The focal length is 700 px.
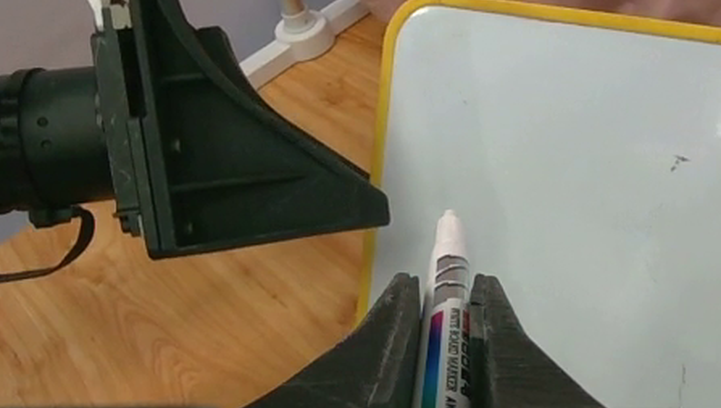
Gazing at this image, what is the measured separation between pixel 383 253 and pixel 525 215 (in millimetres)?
76

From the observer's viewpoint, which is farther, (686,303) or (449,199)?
(449,199)

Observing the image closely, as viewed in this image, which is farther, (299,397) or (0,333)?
(0,333)

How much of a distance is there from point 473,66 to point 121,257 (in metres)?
0.42

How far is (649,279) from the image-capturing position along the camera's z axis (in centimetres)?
25.6

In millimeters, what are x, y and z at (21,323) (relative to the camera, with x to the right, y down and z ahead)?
(-262, 94, 598)

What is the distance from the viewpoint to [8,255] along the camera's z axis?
66.6 centimetres

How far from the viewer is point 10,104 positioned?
0.28m

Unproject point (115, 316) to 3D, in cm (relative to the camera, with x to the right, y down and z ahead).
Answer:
(-18.4, 8.7, 57.3)

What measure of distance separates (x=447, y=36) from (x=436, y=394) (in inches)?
8.37

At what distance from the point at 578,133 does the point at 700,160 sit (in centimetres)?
4.8

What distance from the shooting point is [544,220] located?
277mm

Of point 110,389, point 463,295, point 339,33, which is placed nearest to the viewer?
point 463,295

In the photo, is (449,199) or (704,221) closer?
(704,221)

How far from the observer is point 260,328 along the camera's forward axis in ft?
1.71

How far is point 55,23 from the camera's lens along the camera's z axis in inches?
26.25

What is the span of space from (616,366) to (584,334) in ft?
0.06

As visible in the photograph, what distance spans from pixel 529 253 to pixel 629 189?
5.1cm

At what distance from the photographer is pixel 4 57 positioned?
2.152 feet

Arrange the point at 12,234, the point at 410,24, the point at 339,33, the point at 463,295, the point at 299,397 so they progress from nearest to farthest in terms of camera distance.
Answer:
the point at 299,397, the point at 463,295, the point at 410,24, the point at 12,234, the point at 339,33

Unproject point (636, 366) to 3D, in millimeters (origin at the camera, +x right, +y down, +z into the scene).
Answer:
(112, 66, 266)

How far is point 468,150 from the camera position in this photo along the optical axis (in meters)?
0.29

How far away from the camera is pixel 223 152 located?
26.1 centimetres
